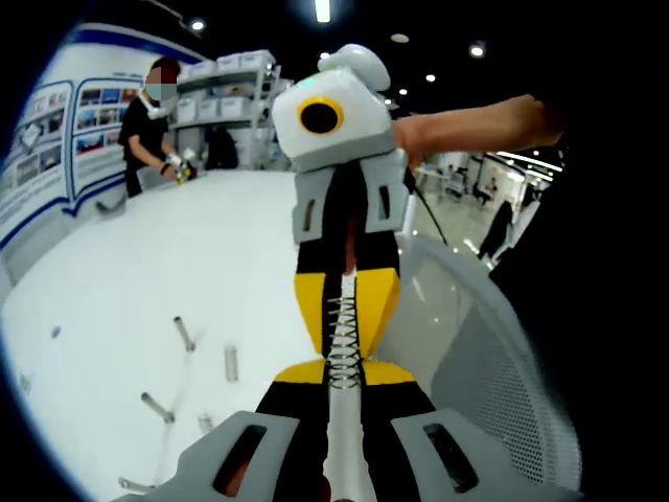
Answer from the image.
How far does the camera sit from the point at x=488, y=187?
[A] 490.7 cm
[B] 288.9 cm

A

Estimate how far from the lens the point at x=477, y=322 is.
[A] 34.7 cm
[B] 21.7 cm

B

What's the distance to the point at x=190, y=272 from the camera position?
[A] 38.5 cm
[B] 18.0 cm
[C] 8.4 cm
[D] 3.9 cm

A

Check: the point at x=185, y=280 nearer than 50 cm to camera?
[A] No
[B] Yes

B

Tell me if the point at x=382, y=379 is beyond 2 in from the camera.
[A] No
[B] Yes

B

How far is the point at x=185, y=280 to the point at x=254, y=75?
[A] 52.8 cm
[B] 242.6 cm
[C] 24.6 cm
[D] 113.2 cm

B

